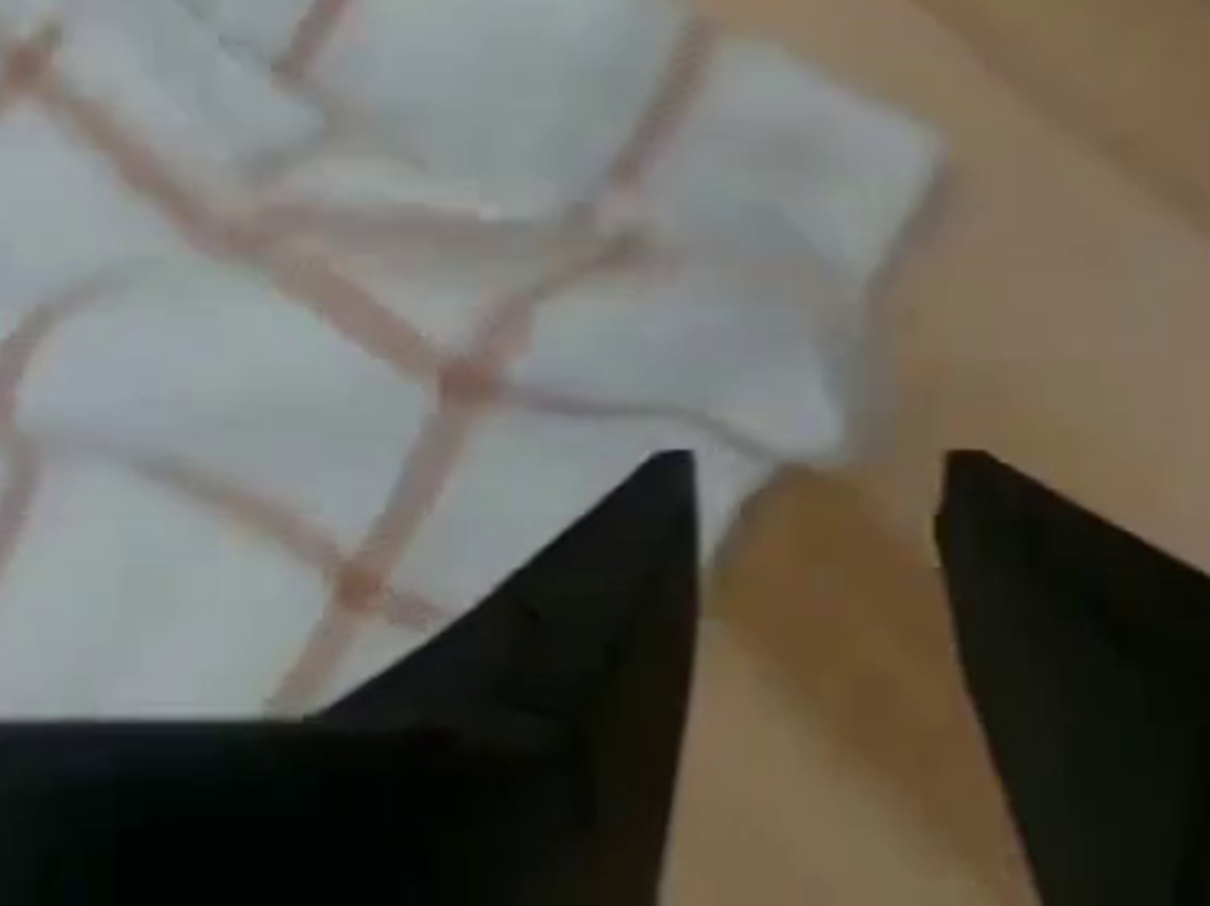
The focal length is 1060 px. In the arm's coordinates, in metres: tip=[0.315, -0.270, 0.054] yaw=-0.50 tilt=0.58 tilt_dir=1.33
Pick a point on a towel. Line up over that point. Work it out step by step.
Towel: pixel (673, 223)
Where the gripper would land: (869, 515)
Gap right in the image ≈ -0.031 m
Gap up in the image ≈ 0.049 m
Image right, in the arm's axes = (cos(yaw), sin(yaw)) = (cos(-0.50), sin(-0.50)) = (0.878, -0.479)
Image up, in the arm's axes = (-sin(yaw), cos(yaw)) = (0.479, 0.878)
Move = gap right × image right + gap up × image up = -0.031 × (0.878, -0.479) + 0.049 × (0.479, 0.878) = (-0.004, 0.058) m
New position = tip + move = (0.315, -0.270) + (-0.004, 0.058) = (0.311, -0.212) m
Length of the move = √((-0.004)² + 0.058²) = 0.058 m
Lined up to begin with (within 0.02 m)? 0.058 ≥ 0.02, so no
